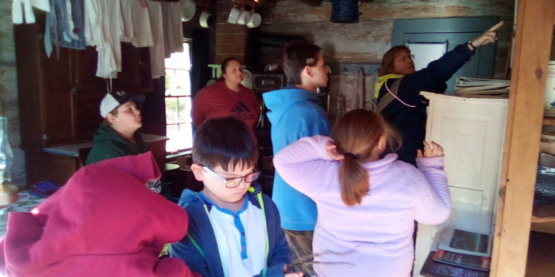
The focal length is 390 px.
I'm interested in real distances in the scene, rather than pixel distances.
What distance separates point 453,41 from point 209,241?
3.46 meters

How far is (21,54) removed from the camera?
3.02 metres

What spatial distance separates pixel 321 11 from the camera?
173 inches

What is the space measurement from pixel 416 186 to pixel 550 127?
29.3 inches

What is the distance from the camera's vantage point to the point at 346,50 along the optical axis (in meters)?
4.32

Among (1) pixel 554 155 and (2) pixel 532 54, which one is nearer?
(2) pixel 532 54

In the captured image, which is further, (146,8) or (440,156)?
(146,8)

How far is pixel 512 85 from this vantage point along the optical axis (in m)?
1.29

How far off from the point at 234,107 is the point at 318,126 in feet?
6.09

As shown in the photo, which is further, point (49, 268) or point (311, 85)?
point (311, 85)

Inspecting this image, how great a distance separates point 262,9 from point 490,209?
12.0 ft

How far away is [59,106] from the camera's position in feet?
10.5

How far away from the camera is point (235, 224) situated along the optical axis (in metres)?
1.14

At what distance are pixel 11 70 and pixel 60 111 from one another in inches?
17.7

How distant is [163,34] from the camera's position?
3.78 meters

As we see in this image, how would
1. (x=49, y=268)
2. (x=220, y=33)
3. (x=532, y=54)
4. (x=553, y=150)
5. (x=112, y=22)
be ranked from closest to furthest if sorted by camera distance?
(x=49, y=268), (x=532, y=54), (x=553, y=150), (x=112, y=22), (x=220, y=33)

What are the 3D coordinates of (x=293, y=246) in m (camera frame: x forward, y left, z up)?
(1.80, -0.07, -0.49)

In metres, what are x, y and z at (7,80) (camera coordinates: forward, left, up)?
(2.99, 2.04, 0.44)

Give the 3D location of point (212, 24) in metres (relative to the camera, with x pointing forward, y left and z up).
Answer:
(4.68, 0.77, 1.35)

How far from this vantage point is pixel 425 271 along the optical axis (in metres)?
1.38

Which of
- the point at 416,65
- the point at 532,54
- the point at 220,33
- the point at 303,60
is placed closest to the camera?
the point at 532,54

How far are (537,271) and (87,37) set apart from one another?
10.1 feet

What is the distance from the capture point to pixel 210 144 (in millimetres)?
1108
